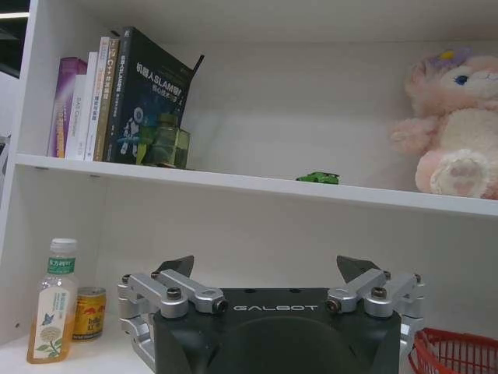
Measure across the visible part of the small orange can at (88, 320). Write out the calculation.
True span ~ 9.7 cm
Edge pixels: (86, 339), (93, 287)
Span in the image = sqrt((93 - 86)**2 + (339 - 287)**2) = 52 px
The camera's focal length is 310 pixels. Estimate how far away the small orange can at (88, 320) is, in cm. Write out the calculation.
Depth = focal length * true span / span in the image = 310 * 9.7 / 52 = 57.8 cm
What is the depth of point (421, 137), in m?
0.477
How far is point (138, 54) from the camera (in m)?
0.575
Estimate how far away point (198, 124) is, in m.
0.715
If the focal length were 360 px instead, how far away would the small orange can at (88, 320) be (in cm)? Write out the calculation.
Depth = focal length * true span / span in the image = 360 * 9.7 / 52 = 67.2 cm
